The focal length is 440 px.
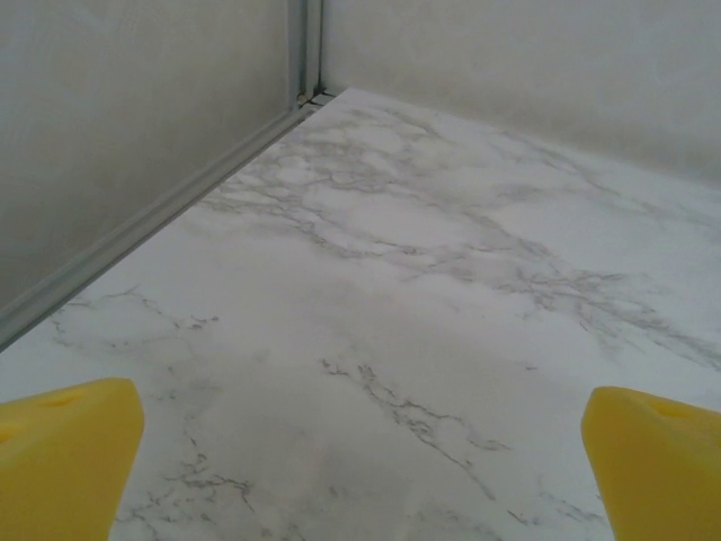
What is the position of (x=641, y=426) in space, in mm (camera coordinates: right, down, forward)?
(49, 27, 76)

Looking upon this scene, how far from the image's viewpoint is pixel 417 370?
229 mm

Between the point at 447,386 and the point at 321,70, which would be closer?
the point at 447,386

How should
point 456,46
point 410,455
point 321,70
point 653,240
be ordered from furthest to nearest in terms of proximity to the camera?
point 321,70
point 456,46
point 653,240
point 410,455

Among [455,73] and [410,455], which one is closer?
[410,455]

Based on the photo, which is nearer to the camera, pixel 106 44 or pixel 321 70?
pixel 106 44

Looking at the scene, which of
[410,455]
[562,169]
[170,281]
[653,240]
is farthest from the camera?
[562,169]

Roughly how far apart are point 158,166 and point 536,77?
14.08 inches

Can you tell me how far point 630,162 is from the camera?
42.7cm

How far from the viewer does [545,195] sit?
0.361 metres

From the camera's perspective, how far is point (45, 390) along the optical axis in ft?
0.661

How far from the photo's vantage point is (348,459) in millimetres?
192

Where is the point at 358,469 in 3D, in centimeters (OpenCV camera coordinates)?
(0.0, 8.7, 18.9)

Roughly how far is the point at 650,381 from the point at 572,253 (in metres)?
0.103

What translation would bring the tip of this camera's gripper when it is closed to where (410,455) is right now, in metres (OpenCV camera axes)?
(0.022, 0.054, 0.101)

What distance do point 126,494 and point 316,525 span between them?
3.01 inches

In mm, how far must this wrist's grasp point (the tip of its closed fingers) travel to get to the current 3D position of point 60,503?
56

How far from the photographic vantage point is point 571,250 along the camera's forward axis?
0.311 metres

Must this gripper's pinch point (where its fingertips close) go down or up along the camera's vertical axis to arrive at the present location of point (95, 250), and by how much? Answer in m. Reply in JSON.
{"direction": "up", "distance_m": 0.041}

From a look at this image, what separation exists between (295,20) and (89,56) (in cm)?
24.9

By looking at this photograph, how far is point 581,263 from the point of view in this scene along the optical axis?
0.303 metres

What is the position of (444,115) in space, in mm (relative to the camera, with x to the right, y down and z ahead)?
(88, -157, 452)

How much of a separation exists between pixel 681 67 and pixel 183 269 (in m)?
0.434

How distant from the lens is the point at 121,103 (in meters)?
0.297

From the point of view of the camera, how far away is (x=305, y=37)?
18.73 inches

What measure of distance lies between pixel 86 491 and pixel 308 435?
12.8 centimetres

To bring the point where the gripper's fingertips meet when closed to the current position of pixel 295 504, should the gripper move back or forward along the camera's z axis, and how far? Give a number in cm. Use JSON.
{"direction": "forward", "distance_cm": 8.2}
